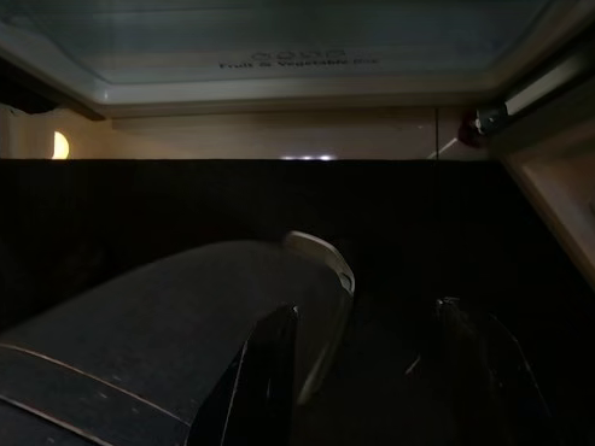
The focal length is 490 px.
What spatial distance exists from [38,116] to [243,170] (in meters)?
0.27

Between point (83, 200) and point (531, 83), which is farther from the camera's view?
point (83, 200)

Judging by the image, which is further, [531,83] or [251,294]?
[531,83]

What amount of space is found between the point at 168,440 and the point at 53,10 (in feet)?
1.38

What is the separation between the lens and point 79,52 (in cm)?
49.5

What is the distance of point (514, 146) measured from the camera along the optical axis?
505mm

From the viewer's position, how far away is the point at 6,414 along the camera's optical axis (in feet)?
0.29

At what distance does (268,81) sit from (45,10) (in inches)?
8.53

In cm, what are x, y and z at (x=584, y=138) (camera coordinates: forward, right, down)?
(38.7, 23.4, -6.9)

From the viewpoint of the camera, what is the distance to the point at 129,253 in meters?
0.62

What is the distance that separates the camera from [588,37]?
0.37 meters

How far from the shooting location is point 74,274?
607mm

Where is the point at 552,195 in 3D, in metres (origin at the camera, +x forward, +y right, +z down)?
(0.515, 0.276, -0.029)

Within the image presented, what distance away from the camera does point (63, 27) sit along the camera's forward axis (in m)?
0.44

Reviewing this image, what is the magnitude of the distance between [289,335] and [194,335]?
3.7 centimetres

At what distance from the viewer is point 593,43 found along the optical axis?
359 mm

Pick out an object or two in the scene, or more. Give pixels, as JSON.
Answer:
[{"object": "clear drawer", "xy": [290, 45]}]

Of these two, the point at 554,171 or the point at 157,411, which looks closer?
the point at 157,411
